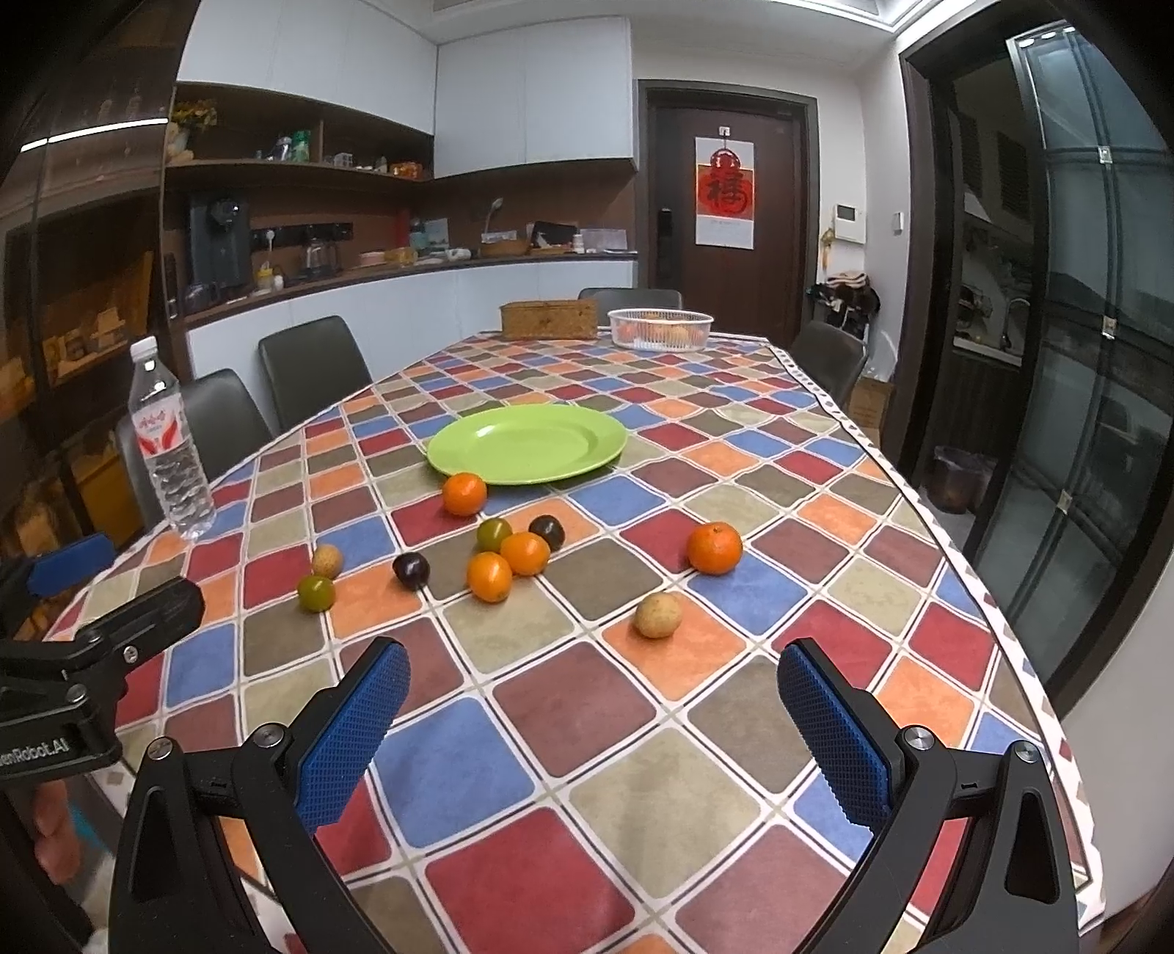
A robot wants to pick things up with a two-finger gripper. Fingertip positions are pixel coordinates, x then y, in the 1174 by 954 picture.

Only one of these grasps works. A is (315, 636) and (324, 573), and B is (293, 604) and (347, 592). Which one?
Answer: B

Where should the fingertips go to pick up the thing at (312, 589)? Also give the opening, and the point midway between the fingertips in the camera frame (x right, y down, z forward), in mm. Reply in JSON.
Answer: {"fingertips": [[279, 612], [363, 591]], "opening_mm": 72, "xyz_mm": [-201, 71, 282]}

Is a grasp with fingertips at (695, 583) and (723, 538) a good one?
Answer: Yes

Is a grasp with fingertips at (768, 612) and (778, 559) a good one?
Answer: No

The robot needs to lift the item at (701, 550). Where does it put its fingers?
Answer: [[664, 564], [759, 560]]

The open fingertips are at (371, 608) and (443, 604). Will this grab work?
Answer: No

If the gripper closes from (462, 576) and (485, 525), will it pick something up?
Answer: No

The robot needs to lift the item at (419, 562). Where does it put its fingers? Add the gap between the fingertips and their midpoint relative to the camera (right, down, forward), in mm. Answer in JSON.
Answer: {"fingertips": [[396, 611], [434, 553]], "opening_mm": 66, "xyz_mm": [-129, 54, 309]}

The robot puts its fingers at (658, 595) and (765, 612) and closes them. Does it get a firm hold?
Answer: No

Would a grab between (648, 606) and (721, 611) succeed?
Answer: No

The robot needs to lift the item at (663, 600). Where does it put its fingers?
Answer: [[618, 621], [696, 629]]

